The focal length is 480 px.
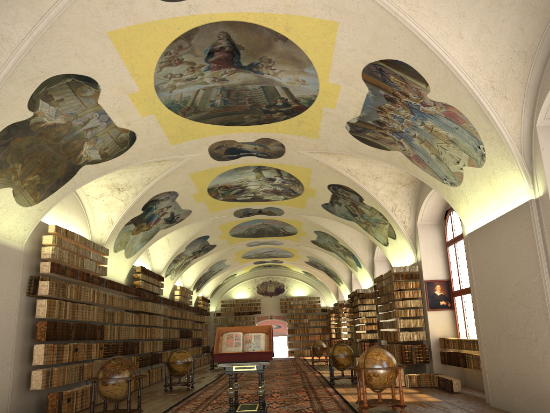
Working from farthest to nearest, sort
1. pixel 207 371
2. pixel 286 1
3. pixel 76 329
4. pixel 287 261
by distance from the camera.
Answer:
pixel 287 261 → pixel 207 371 → pixel 76 329 → pixel 286 1

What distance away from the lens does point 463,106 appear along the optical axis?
912cm

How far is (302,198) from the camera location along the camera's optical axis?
19.8 m

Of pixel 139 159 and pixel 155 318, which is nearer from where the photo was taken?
pixel 139 159

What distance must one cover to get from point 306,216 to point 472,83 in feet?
47.5

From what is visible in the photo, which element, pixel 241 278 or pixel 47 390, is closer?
pixel 47 390

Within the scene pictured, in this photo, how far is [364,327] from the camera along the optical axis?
23122mm

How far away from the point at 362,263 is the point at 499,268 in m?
14.2

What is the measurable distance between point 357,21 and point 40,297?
1030 cm

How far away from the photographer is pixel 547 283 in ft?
27.5

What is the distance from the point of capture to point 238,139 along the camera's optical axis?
1427 cm

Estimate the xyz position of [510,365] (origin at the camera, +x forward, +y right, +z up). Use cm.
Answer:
(983, 486, -309)

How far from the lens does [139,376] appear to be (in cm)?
1048

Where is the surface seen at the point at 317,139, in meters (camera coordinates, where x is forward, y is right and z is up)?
(13.80, 1.22, 2.21)

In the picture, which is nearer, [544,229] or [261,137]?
[544,229]

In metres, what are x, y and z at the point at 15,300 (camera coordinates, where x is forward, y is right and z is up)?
(11.43, -6.23, -2.03)

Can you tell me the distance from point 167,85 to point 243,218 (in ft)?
43.5

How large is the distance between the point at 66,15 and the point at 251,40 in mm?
3388

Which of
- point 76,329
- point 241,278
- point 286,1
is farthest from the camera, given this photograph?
point 241,278

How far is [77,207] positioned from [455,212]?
12.1m

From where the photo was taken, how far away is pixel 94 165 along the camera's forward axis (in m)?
12.7

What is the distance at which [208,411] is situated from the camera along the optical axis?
11511 mm

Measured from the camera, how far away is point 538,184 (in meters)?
8.64
